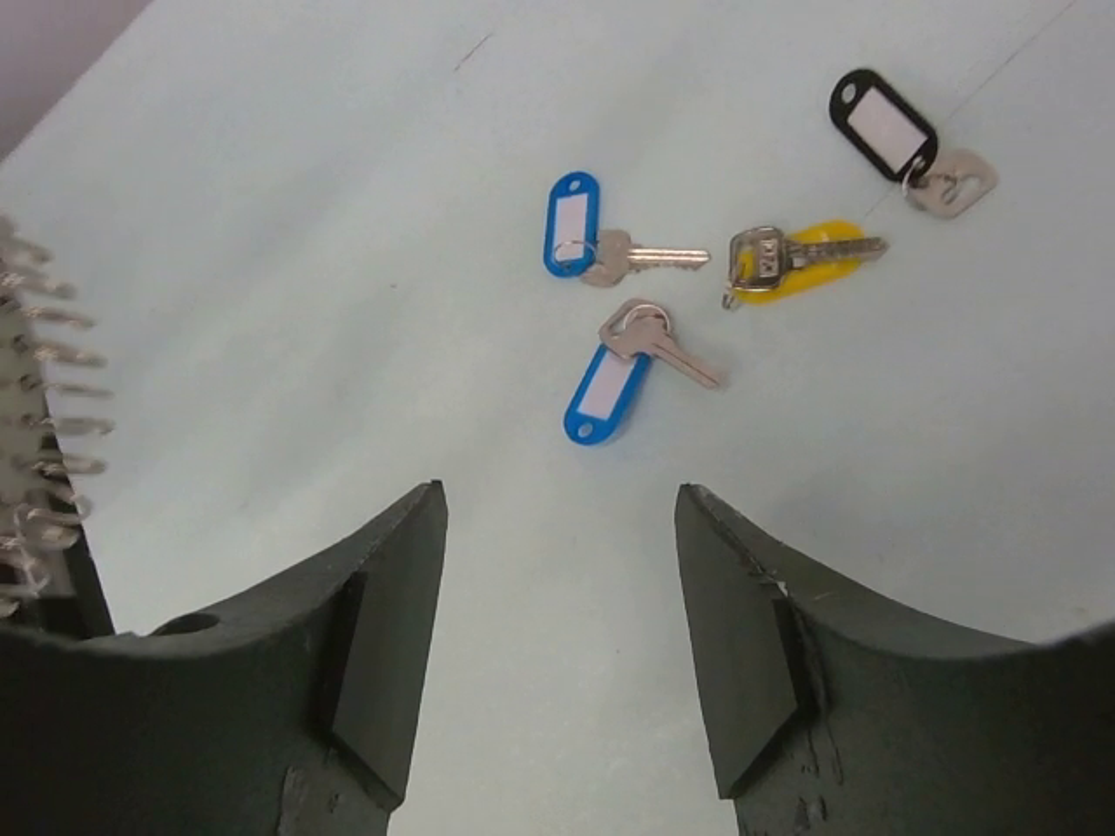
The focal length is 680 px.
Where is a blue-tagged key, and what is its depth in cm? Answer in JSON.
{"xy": [575, 195], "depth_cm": 28.7}
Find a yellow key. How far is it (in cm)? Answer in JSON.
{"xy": [833, 230], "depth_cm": 24.5}
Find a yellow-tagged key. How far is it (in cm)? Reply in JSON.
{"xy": [772, 279], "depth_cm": 24.6}
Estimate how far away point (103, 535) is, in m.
0.35
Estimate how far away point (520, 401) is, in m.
0.28
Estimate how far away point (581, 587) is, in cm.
24.9
